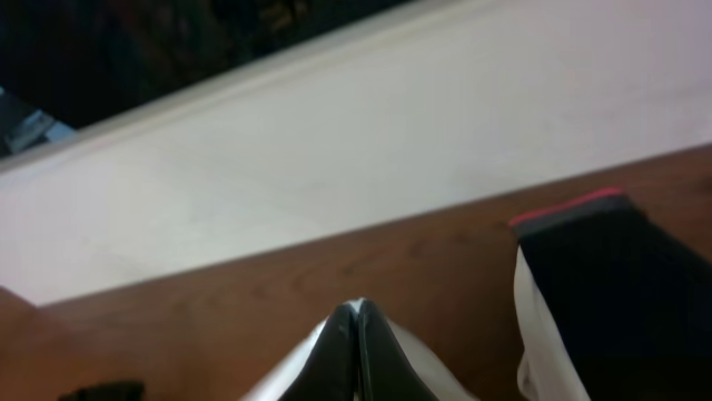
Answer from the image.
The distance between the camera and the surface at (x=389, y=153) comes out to 633 millimeters.
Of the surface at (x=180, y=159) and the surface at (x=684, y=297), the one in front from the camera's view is the surface at (x=684, y=297).
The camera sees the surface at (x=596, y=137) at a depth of 611 millimeters.
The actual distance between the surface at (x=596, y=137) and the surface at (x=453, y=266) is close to 329 millimeters.
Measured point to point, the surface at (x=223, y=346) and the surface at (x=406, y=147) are 502 millimeters apart.
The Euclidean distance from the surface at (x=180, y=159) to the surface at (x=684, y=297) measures 775 millimeters.
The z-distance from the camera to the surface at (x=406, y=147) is 626 millimeters.
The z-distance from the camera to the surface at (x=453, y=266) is 629 millimeters.
